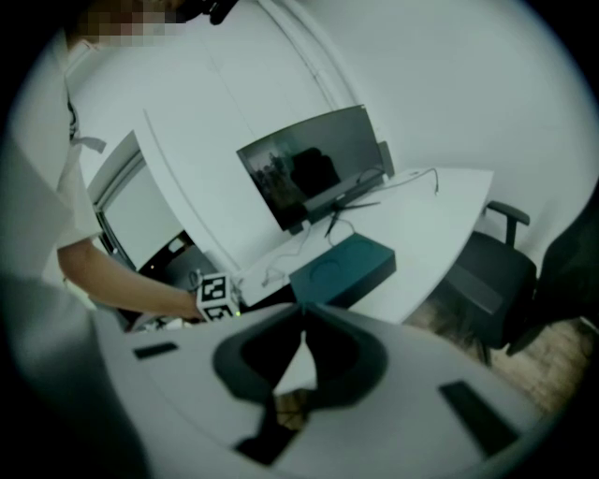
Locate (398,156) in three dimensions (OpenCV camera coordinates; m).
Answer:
(0.725, -0.616, 0.874)

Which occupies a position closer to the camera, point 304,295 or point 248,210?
point 304,295

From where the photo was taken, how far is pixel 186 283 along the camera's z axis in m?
0.627

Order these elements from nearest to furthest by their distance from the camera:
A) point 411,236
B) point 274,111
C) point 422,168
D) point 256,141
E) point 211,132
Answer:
point 411,236
point 256,141
point 211,132
point 274,111
point 422,168

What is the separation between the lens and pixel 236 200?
0.698 metres

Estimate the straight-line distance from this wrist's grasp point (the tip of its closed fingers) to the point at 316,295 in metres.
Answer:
0.197

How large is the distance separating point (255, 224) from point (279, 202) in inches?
11.05

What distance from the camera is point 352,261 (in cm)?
32.5

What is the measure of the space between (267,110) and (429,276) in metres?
0.992

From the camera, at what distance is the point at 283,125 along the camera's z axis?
0.665 m

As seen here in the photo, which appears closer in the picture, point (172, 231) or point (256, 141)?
point (256, 141)

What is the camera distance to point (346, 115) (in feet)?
1.618

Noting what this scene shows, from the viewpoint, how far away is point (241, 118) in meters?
0.583

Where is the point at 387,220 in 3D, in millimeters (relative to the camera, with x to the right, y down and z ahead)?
(330, -65, 501)

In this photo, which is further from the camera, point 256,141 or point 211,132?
point 211,132

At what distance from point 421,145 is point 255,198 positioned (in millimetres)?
1145

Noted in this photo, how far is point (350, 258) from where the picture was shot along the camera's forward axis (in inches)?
13.19

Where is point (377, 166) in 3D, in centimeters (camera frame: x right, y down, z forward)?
(38.5, -36.4, 63.9)

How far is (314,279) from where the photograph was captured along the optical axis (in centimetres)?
33.2

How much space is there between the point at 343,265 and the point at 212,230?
27.49 inches

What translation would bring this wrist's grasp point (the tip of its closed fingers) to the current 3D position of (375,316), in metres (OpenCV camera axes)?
(0.158, 0.113, 0.146)

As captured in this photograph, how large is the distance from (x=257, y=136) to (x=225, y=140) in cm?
17.4

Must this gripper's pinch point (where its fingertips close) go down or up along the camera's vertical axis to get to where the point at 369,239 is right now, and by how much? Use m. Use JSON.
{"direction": "up", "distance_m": 0.048}

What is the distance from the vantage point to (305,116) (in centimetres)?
68.4

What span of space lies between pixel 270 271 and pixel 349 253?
1.195 feet

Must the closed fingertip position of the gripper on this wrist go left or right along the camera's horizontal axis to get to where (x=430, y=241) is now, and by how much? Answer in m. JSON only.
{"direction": "right", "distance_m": 0.370}

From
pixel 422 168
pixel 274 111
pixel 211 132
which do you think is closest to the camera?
pixel 211 132
